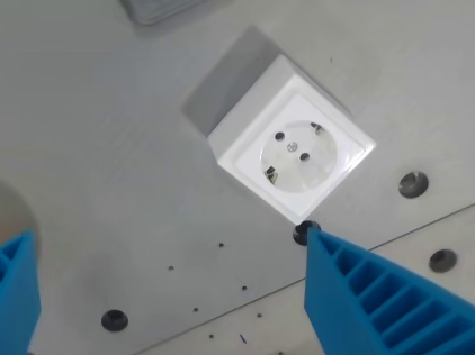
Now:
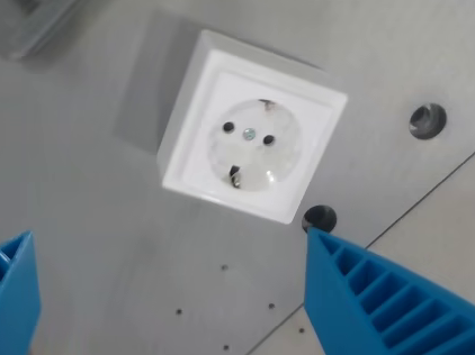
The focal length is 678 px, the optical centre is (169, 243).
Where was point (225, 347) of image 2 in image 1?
[195, 309]
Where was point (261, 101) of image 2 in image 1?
[314, 126]
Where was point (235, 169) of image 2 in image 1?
[272, 169]
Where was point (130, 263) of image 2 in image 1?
[149, 215]
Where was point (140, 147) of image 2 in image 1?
[196, 126]
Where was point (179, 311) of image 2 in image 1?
[170, 268]
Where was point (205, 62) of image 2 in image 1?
[286, 81]
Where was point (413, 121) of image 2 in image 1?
[402, 181]
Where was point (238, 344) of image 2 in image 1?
[206, 310]
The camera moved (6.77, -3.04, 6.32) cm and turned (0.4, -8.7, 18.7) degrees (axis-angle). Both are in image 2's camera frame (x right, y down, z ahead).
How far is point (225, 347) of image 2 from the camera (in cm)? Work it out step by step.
In image 1: (195, 309)
Lens distortion: small
Corrected for the turn = (195, 309) rotated by (-0.4, 8.7, -18.7) degrees = (319, 286)
Shift in x = 319 - 225 = 94 px
Pixels from centre = 319 - 169 = 150 px
Depth = (focal length * move right - pixels from centre * move ahead) / shift = (678 * 6.77 - 150 * 6.32) / 94 = (4590.06 - 948) / 94 = 3642.06 / 94 = 38.7 cm
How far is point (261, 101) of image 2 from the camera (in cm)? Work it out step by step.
In image 1: (314, 126)
Lens distortion: small
Corrected for the turn = (314, 126) rotated by (-0.4, 8.7, -18.7) degrees = (377, 67)
Shift in x = 377 - 261 = 116 px
Pixels from centre = 377 - 169 = 208 px
Depth = (focal length * move right - pixels from centre * move ahead) / shift = (678 * 6.77 - 208 * 6.32) / 116 = (4590.06 - 1314.56) / 116 = 3275.5 / 116 = 28.2 cm
